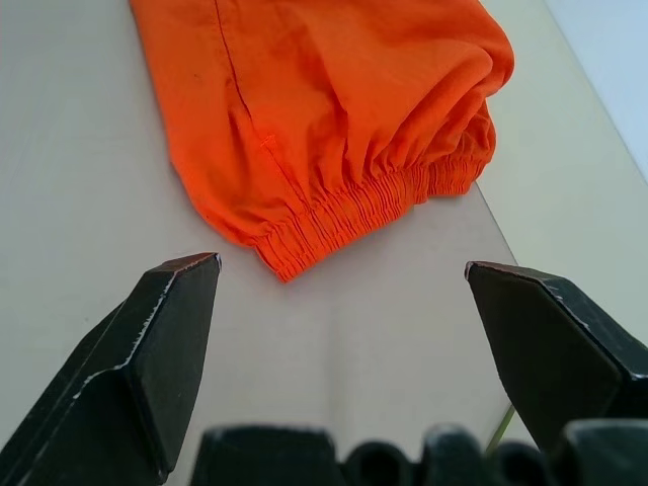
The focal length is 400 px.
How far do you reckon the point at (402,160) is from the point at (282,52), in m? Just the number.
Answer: 0.095
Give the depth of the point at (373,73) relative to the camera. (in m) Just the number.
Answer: 0.213
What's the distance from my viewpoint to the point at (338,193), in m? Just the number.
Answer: 0.215
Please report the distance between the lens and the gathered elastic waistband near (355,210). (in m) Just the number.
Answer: 0.220
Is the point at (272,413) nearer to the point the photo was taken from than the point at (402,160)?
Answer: Yep
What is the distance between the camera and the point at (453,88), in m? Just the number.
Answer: 0.224
